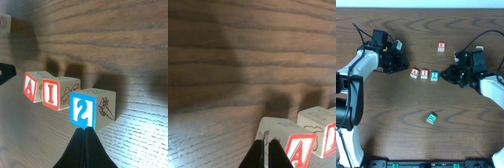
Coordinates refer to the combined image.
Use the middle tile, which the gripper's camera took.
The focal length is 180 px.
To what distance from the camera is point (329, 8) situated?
0.487ft

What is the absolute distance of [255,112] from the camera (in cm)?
12.9

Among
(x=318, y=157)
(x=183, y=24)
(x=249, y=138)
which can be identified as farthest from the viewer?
(x=318, y=157)

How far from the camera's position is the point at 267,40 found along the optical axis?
0.394ft

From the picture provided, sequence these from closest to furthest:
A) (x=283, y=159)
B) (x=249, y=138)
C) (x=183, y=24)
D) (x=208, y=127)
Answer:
(x=283, y=159)
(x=183, y=24)
(x=208, y=127)
(x=249, y=138)

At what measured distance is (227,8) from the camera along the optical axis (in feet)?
0.328

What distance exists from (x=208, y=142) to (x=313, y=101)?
0.102m

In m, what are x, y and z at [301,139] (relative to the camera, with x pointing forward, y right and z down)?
(0.116, 0.032, 0.036)

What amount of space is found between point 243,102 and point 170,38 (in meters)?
0.058

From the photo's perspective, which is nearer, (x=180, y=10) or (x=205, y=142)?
(x=180, y=10)

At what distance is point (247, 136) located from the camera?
0.430ft

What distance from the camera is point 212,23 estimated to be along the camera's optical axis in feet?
0.321

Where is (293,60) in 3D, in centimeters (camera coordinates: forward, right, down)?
(13.9, 3.2, -1.8)

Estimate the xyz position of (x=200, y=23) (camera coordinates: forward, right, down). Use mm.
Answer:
(94, -26, -31)

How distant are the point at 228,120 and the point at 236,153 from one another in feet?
0.093

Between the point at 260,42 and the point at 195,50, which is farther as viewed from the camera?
the point at 260,42

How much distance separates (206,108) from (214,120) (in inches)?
0.40

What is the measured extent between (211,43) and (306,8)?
78 mm

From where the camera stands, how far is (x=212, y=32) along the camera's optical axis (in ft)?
0.324

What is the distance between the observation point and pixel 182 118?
10.1 cm

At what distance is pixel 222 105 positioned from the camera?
0.370 ft

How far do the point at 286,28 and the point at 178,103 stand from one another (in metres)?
0.085
